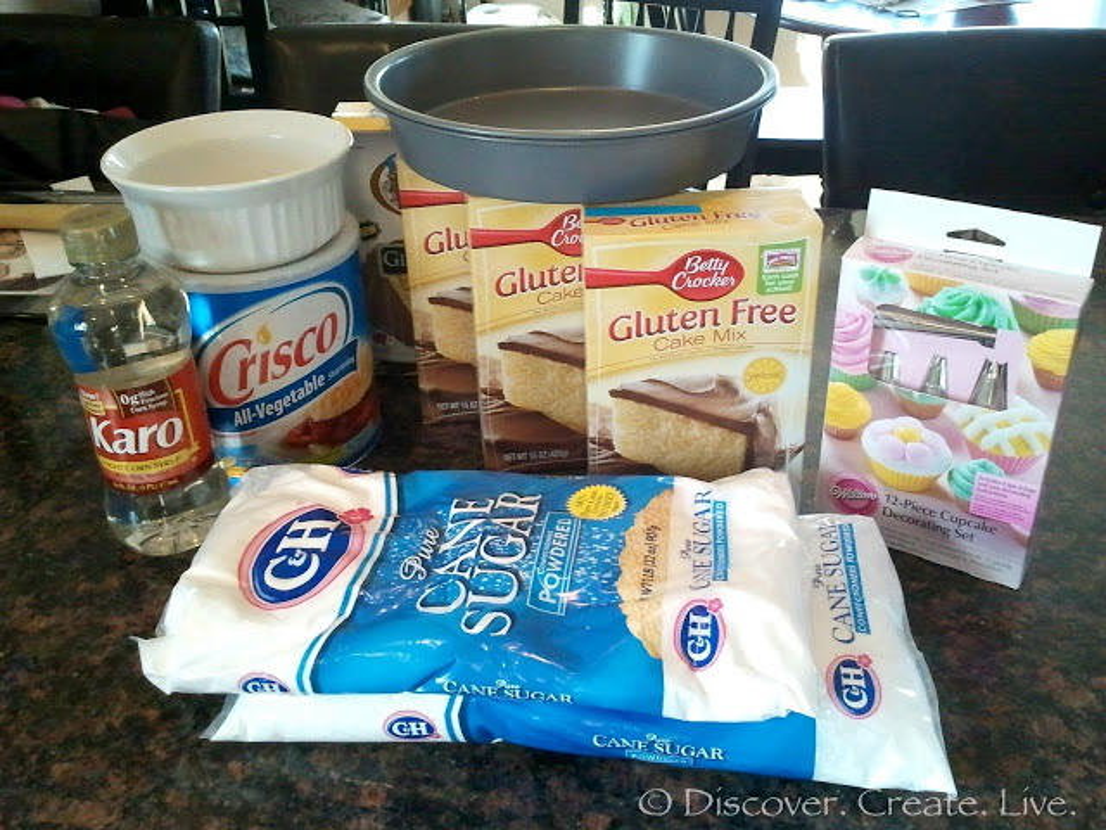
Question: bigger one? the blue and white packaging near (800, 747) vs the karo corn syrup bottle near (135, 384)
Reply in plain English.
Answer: the blue and white packaging

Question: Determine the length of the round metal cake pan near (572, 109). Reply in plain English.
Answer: Estimated 21.5 cm.

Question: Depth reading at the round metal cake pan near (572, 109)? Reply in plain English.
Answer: Its depth is about 86.5 cm.

